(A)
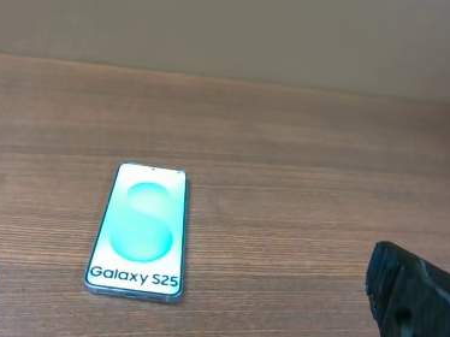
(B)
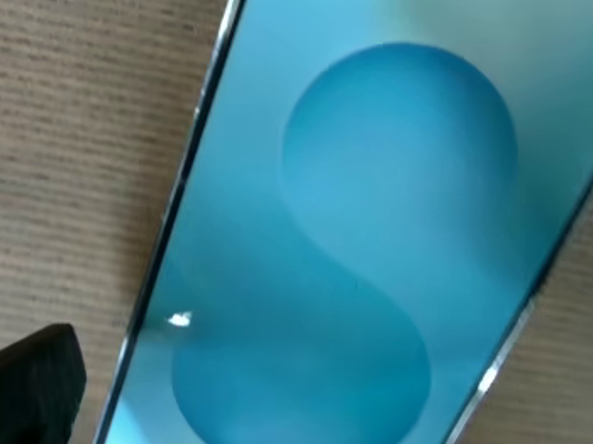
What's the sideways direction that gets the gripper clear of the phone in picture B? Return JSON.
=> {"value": "left"}
